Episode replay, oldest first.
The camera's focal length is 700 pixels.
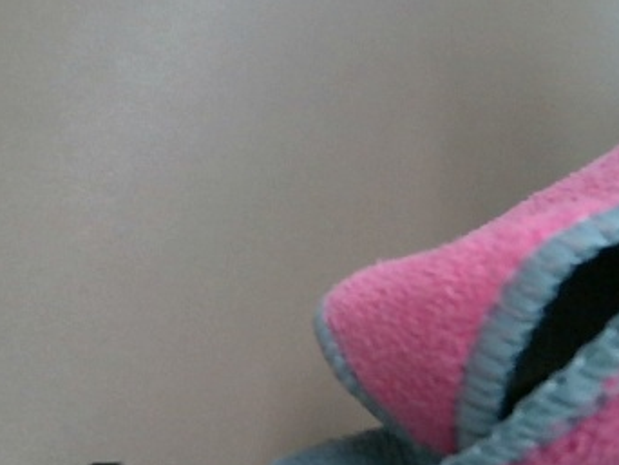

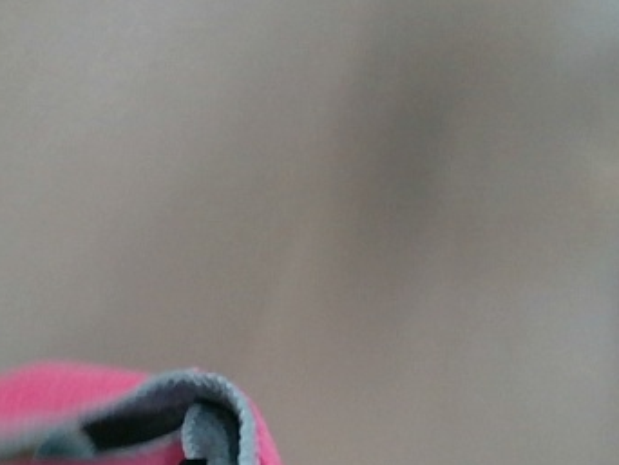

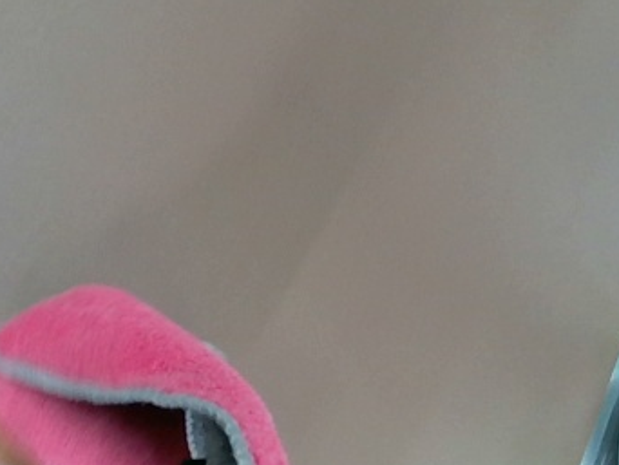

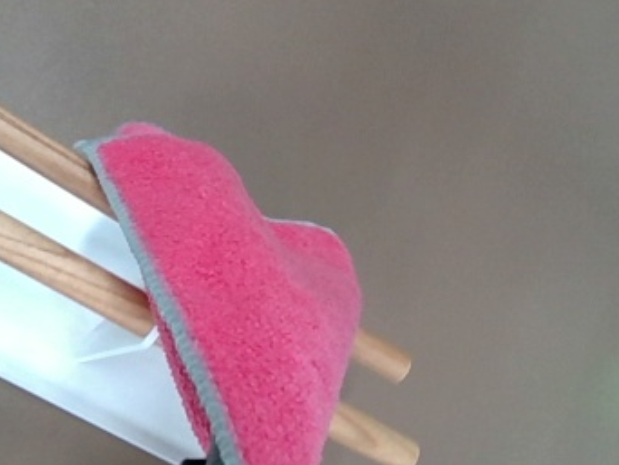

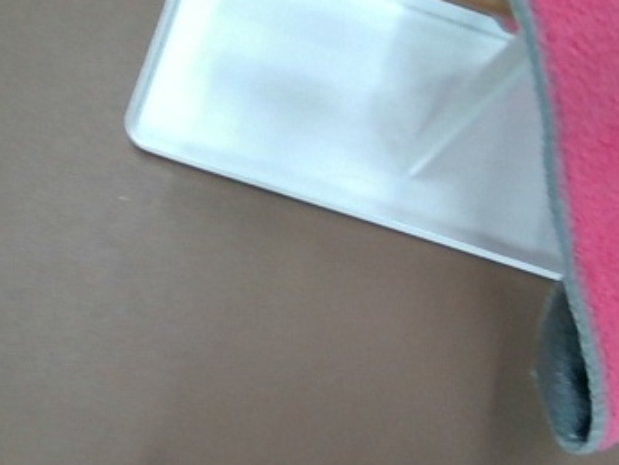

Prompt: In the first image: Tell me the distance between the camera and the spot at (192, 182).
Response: 0.387 m

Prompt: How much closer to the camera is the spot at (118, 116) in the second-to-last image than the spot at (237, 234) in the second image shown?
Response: 0.072 m

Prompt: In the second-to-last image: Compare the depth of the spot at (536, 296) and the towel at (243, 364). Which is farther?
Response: the spot at (536, 296)

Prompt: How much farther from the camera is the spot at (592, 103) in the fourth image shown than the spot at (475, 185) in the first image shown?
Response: 0.087 m

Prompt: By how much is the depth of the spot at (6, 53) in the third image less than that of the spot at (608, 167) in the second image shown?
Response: 0.370 m

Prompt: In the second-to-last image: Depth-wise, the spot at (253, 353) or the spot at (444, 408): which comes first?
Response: the spot at (253, 353)

